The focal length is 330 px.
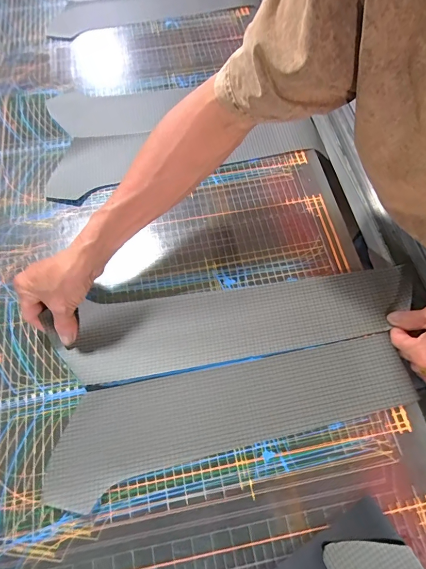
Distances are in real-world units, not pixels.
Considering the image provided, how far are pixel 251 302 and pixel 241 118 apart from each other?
21.2 centimetres

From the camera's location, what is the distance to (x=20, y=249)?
1.514 feet

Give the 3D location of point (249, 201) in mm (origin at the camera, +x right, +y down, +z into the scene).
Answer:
(53, -121, 485)

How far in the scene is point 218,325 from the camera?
416mm

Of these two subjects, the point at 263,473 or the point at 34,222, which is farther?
the point at 34,222

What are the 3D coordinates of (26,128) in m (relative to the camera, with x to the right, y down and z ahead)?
(-0.306, -0.255, 0.546)

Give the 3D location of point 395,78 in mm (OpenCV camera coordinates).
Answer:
(134, -152, 245)

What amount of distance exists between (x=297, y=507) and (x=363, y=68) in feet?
1.303

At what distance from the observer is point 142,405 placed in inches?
14.98

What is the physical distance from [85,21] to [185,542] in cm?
84.4

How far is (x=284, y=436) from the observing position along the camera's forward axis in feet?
1.201

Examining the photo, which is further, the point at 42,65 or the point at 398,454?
the point at 42,65

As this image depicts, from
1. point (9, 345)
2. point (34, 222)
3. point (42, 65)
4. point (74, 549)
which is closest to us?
point (74, 549)

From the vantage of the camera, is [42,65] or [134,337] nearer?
[134,337]

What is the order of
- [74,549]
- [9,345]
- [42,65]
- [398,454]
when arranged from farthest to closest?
1. [42,65]
2. [9,345]
3. [398,454]
4. [74,549]

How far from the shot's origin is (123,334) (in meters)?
0.409

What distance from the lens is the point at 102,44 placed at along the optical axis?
2.020 ft

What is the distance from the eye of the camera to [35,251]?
45.9 cm

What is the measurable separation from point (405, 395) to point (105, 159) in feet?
1.667

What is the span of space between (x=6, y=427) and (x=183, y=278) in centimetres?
26.3

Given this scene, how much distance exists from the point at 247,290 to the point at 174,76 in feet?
1.360

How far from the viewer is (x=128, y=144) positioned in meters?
0.520

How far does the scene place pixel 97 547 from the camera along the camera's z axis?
1.073 feet
